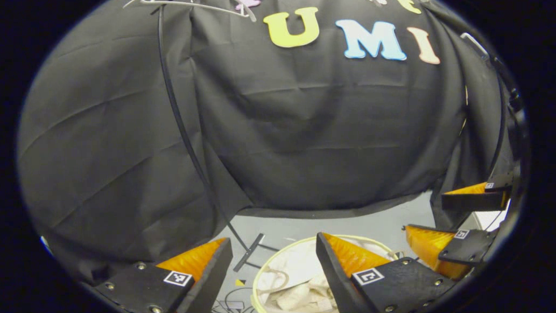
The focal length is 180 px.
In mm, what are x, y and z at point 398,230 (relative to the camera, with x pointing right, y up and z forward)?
(706, -486, 735)

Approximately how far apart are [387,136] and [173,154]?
1.16 m

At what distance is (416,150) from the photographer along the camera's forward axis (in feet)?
2.46

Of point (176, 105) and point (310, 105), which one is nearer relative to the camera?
point (176, 105)

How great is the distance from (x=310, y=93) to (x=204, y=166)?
2.589ft

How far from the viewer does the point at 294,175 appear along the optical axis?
3.305 feet

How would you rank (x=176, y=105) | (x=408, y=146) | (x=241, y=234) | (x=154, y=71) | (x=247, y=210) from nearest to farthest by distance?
(x=176, y=105) → (x=154, y=71) → (x=408, y=146) → (x=241, y=234) → (x=247, y=210)

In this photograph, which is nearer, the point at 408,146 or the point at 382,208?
the point at 408,146

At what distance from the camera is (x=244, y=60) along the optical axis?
2.533 feet

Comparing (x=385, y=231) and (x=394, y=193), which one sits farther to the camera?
(x=394, y=193)

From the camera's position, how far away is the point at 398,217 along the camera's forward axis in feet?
2.65

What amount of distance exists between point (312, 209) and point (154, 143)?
1076 millimetres

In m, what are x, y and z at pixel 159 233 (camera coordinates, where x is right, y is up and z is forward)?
(-0.694, -0.520, 0.738)

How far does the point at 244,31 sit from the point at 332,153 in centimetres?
93.1

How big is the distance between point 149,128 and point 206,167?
47.0cm

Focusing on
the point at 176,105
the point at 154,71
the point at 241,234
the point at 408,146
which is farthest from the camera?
the point at 241,234

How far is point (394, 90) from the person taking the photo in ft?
2.10

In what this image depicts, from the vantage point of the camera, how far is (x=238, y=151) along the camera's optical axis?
1.02 metres

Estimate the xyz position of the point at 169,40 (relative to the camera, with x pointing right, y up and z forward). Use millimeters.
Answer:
(-650, 806, 648)

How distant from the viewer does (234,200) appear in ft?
4.07

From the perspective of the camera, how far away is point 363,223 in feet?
2.90

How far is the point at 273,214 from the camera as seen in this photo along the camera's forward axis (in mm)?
1191

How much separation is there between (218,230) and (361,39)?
165.3 cm
